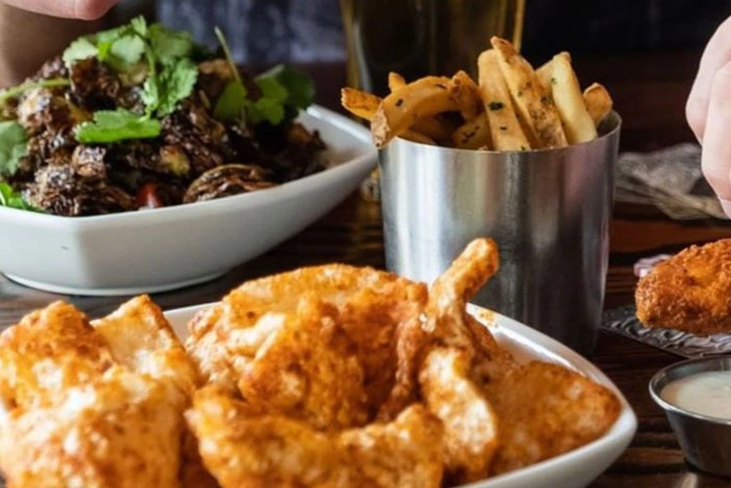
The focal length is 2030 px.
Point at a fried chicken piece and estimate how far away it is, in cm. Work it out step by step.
Location: (285, 294)
Edge pixels: (191, 332), (422, 310)
Size in pixels = sqrt((422 - 191)^2 + (332 - 310)^2) = 232 px
Actual size: about 7.3 cm
Depth = focal length * actual size / size in pixels = 2030 * 7.3 / 232 = 63.9 cm
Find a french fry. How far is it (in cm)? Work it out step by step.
Location: (529, 98)
Edge pixels: (497, 37), (555, 146)
Size in pixels = sqrt((555 - 497)^2 + (146 - 37)^2) = 123 px
Actual size: about 4.5 cm
Depth = focal length * actual size / size in pixels = 2030 * 4.5 / 123 = 74.3 cm
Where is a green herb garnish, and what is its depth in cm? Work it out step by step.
Location: (144, 57)
Edge pixels: (81, 37), (196, 82)
Size in pixels = sqrt((196 - 81)^2 + (82 - 37)^2) = 123 px
Actual size: about 5.4 cm
Depth = focal length * actual size / size in pixels = 2030 * 5.4 / 123 = 89.1 cm
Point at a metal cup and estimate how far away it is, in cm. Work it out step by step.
Location: (514, 217)
Edge pixels: (380, 179), (606, 259)
Size in pixels = sqrt((606 - 380)^2 + (259 - 179)^2) = 240 px
Actual size: about 8.7 cm
Depth = focal length * actual size / size in pixels = 2030 * 8.7 / 240 = 73.6 cm
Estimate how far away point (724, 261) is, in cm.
72.7
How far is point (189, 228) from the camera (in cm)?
81.6
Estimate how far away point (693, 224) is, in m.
0.911
